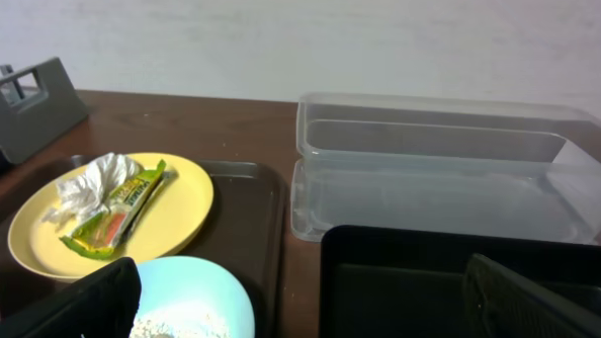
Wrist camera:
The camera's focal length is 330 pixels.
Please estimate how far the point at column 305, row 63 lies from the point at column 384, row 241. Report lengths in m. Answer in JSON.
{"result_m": 0.378}

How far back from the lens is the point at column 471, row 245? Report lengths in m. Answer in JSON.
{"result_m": 0.285}

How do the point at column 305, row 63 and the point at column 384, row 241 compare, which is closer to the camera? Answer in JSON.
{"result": "point at column 384, row 241"}

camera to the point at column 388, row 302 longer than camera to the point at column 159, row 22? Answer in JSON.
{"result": false}

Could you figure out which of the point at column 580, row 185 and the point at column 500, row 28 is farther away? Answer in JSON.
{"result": "point at column 500, row 28"}

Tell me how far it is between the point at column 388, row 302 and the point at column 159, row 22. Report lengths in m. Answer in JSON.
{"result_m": 0.544}

